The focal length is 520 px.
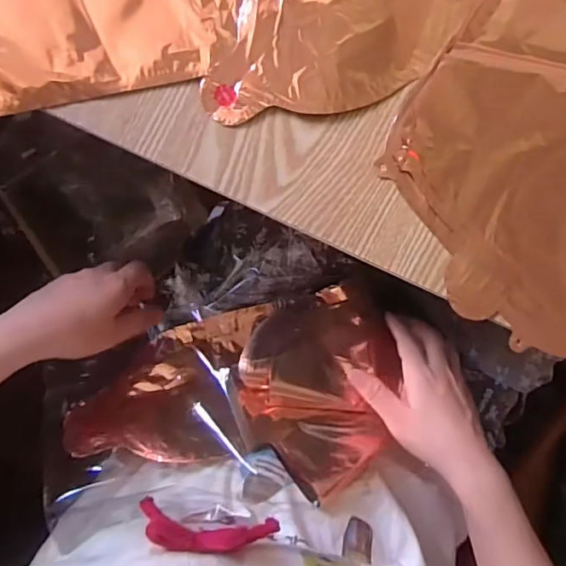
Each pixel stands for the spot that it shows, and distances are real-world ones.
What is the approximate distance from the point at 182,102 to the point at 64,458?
268mm

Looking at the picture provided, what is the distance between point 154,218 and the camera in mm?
945

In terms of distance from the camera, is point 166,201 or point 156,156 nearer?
point 156,156

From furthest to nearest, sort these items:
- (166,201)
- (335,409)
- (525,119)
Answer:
(166,201) > (335,409) > (525,119)

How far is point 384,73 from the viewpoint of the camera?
0.35 meters

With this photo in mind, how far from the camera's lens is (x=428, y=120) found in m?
0.35

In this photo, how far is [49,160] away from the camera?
0.85 meters

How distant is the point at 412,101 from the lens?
0.35 meters

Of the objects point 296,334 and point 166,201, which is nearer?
point 296,334

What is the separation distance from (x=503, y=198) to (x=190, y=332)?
0.958 feet

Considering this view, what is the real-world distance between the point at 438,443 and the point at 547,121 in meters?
0.25

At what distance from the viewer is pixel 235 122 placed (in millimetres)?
354

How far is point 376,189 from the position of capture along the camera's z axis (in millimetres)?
356

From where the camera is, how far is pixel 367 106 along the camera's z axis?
353mm

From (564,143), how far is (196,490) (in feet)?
1.18

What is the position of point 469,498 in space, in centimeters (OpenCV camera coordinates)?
(13.9, 15.9, 39.4)

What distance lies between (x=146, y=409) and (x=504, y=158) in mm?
344

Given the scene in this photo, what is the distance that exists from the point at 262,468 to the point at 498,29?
0.36 meters

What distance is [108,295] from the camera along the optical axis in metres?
0.40

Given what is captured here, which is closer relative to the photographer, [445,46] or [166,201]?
[445,46]

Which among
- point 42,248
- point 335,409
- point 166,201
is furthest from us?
point 166,201

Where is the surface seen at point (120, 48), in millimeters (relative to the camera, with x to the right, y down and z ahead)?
(-109, -159, 349)

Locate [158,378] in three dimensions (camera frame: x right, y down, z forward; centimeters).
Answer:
(-10.6, 8.0, 46.5)
